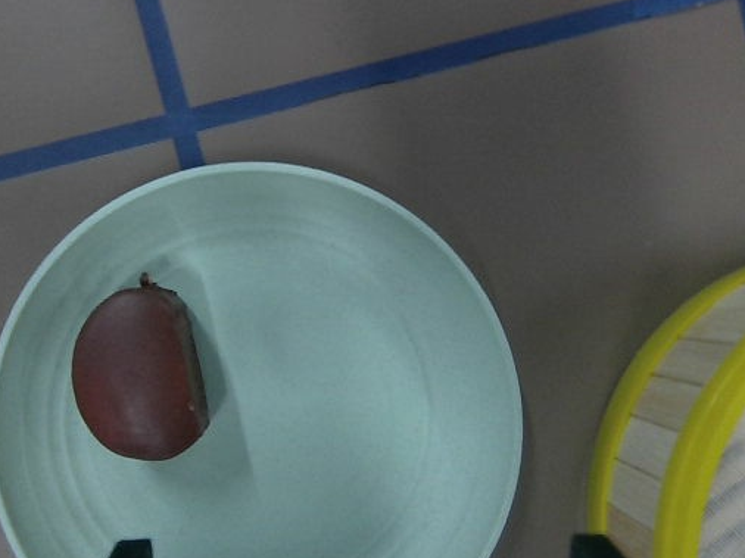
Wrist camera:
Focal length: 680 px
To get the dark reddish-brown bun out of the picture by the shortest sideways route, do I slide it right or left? left
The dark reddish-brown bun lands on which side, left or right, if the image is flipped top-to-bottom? left
